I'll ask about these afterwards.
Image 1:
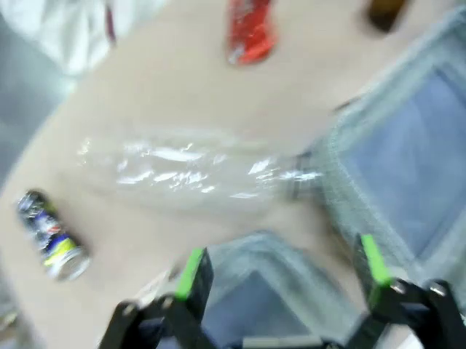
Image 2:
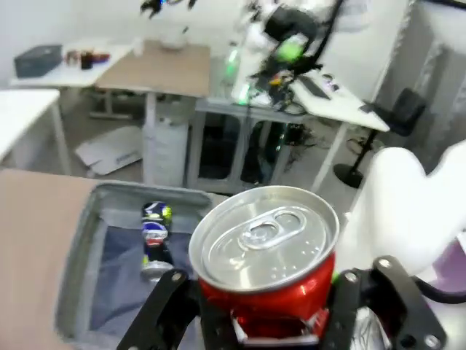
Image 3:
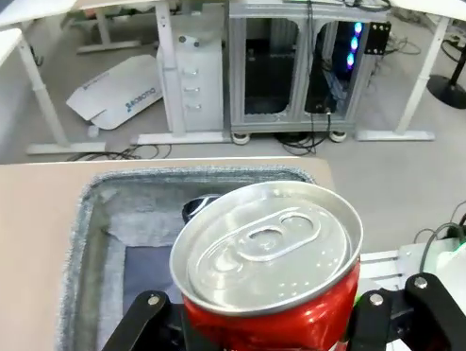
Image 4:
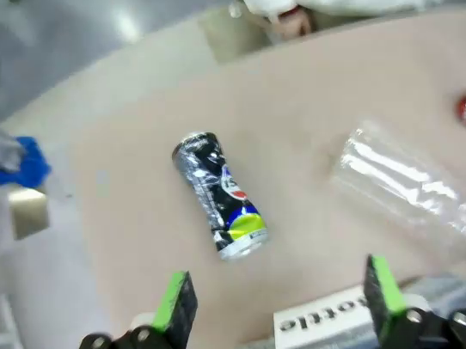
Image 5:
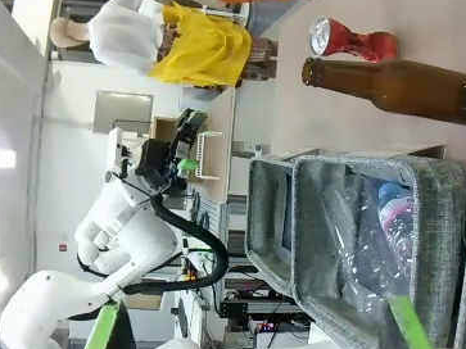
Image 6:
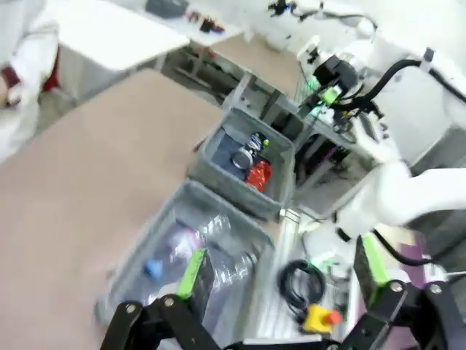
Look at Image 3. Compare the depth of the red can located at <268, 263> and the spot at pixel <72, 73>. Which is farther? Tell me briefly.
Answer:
The spot at pixel <72, 73>.
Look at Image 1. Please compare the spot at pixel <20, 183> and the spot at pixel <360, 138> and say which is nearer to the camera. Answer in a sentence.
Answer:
It's the spot at pixel <360, 138>.
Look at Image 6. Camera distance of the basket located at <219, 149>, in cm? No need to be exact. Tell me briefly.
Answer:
71 cm from the camera.
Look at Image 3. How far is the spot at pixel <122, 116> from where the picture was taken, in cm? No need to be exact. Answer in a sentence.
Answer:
It's 168 cm away.
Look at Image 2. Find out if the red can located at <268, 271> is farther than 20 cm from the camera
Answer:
No
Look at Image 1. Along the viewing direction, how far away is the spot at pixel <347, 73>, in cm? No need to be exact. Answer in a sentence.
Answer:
The depth is 29 cm.
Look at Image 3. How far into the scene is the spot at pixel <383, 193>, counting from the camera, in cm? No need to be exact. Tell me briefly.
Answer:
Roughly 146 cm from the viewpoint.
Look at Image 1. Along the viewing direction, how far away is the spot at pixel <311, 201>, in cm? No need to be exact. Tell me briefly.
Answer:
Around 28 cm.
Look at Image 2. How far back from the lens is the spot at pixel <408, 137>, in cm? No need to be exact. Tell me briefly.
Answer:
Estimated at 253 cm.
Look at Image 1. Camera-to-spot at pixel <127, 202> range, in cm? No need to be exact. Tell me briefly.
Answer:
31 cm, roughly.
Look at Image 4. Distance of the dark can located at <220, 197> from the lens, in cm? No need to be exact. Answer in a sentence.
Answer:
That's 30 cm.
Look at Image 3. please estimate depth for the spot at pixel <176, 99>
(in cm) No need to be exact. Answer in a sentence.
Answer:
It's about 147 cm away.
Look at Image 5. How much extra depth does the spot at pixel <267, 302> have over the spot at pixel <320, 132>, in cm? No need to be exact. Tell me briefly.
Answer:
Looks like 170 cm.
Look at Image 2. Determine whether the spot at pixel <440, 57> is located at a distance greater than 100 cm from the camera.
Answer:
Yes
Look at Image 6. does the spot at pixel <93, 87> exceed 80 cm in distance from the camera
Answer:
Yes
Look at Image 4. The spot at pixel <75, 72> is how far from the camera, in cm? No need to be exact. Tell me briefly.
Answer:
Looks like 158 cm.
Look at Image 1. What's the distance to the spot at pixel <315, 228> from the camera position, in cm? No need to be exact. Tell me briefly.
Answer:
Around 28 cm.
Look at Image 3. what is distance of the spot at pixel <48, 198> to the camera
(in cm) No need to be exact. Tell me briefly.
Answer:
About 39 cm.
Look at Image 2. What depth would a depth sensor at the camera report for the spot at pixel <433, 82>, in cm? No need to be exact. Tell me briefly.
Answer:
Approximately 211 cm.
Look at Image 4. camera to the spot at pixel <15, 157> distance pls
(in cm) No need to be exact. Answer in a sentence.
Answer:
It's about 126 cm away.
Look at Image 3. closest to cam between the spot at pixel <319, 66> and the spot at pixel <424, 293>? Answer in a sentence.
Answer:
The spot at pixel <424, 293> is the nearer one.
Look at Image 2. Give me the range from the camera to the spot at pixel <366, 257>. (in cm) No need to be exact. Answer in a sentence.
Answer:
It's 38 cm away.
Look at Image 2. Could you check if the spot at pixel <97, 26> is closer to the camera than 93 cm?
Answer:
No
